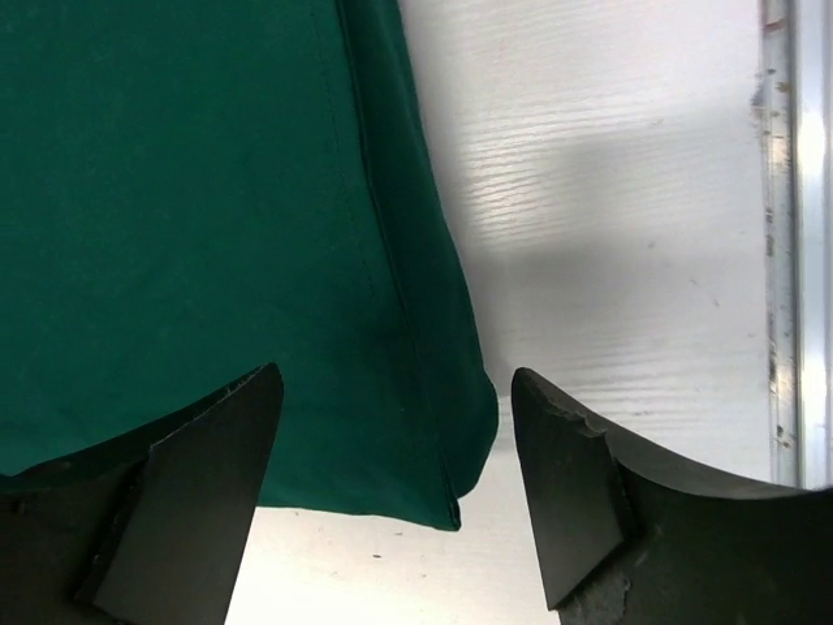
### Tell me how much farther the gripper must advance to line up with the green cloth seen at (221, 205). [centimetres] Format: JSON
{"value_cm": 7}

### Should the hand be moved left or right to match up with the green cloth seen at (221, 205)? Format: JSON
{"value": "left"}

